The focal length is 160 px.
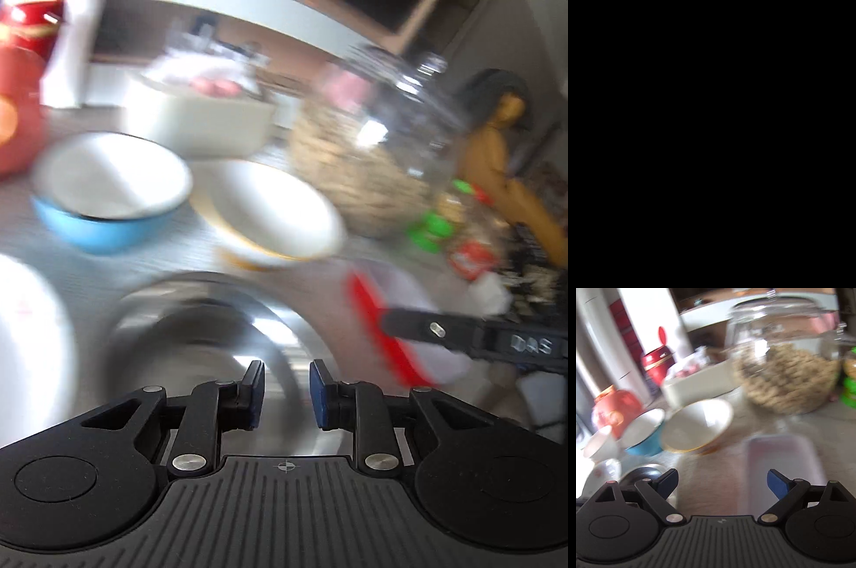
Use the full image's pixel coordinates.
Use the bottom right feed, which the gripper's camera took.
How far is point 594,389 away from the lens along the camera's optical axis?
124.5 cm

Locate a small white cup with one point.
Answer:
[599, 443]

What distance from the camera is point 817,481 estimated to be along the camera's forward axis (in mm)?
211

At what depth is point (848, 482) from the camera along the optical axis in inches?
7.26

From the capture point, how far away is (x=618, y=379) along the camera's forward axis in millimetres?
1416

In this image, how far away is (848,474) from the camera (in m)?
0.19

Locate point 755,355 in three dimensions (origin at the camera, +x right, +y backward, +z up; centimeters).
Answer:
(8.3, -31.0, 15.5)

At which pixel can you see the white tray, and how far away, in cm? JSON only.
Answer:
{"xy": [780, 460], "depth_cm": 26.6}

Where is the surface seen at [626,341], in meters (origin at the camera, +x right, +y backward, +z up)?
(-1.071, -1.497, 1.042)

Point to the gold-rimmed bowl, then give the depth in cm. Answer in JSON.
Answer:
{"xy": [696, 426], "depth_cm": 39.5}

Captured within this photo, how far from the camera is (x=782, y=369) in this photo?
0.30 m

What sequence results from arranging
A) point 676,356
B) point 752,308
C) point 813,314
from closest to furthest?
point 813,314 → point 752,308 → point 676,356

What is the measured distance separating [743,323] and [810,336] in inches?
5.53

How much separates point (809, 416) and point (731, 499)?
0.25 m

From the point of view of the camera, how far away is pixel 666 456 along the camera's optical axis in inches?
14.90

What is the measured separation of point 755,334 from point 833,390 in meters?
0.25

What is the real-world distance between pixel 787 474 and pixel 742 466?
3.34 inches

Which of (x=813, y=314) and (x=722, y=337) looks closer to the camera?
(x=813, y=314)

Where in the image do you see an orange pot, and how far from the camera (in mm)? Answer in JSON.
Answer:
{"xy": [614, 408], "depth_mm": 453}

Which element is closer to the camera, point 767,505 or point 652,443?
point 767,505

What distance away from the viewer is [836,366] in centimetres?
26.0

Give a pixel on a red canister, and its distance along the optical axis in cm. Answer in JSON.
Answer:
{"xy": [658, 363], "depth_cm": 114.6}

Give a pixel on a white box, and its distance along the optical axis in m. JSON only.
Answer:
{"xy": [698, 385], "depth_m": 0.464}
